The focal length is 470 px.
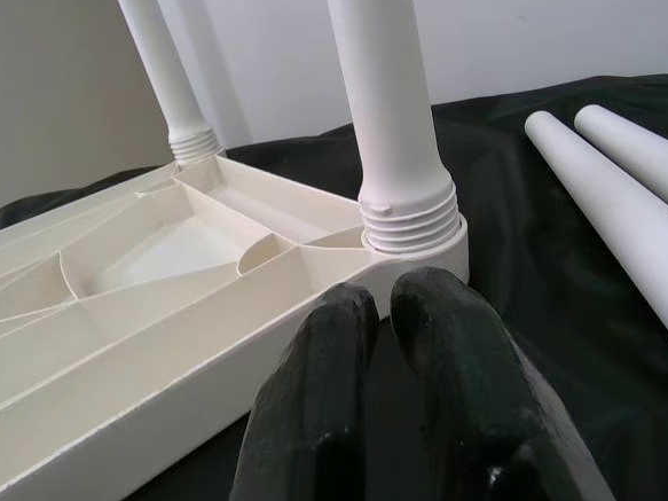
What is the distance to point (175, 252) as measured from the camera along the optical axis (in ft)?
1.159

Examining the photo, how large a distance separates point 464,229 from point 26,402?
0.593 ft

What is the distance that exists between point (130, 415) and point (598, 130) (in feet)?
1.005

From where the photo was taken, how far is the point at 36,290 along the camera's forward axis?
0.956 feet

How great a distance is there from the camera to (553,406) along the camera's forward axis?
60 mm

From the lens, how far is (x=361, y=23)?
0.538 feet

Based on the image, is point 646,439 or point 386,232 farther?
point 386,232

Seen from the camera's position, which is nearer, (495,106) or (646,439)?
(646,439)

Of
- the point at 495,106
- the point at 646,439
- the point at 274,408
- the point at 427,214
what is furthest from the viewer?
the point at 495,106

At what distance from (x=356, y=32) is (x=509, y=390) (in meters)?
0.145

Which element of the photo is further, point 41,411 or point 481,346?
point 41,411

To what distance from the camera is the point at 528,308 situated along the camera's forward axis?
0.206 meters

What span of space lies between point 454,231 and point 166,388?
12.8 centimetres

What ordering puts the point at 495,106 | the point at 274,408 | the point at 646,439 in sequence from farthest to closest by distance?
the point at 495,106 > the point at 646,439 > the point at 274,408

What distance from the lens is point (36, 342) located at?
214 mm

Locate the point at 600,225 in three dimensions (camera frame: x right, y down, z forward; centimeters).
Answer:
(12.4, -1.2, 21.1)

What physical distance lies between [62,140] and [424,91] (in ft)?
3.000

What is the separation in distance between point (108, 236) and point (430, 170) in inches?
10.33

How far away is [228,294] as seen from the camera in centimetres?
20.9

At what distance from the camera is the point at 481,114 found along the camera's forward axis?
460mm

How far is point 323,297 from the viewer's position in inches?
3.81

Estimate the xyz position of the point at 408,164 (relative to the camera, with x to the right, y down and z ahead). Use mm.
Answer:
(30, -35, 187)

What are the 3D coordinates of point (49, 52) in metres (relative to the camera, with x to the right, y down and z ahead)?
(-0.513, -0.358, 0.847)
